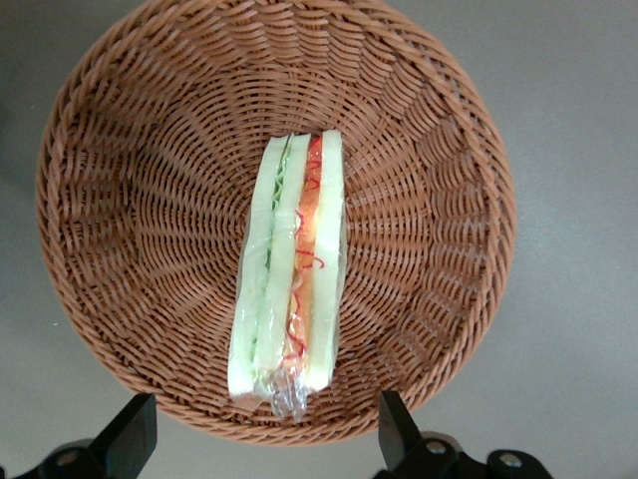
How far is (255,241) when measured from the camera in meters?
0.20

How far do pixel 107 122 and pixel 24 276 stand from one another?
168mm

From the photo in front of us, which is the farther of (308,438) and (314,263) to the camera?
(308,438)

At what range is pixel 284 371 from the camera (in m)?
0.17

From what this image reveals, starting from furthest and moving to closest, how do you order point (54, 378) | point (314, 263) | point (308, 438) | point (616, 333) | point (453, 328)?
point (54, 378), point (616, 333), point (308, 438), point (453, 328), point (314, 263)

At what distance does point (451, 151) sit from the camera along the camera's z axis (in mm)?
227

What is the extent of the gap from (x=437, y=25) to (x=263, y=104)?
12.2cm

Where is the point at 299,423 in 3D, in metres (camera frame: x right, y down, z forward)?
(-0.016, 0.127, 0.274)

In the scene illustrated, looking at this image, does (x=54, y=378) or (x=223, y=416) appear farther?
(x=54, y=378)

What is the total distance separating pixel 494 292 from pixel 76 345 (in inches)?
13.16

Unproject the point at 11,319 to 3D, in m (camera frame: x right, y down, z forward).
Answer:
(-0.264, 0.064, 0.327)

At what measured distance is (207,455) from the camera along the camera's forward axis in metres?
0.35

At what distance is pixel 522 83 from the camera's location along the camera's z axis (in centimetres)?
25.1

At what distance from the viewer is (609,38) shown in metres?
0.24

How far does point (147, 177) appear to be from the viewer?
27.2 centimetres

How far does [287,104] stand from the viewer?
25.0cm

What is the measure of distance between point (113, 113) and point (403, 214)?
0.646 ft

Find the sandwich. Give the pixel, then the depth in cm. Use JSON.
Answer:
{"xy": [289, 274], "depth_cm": 19.3}

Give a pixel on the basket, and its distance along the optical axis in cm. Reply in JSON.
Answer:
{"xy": [130, 200], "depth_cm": 27.9}
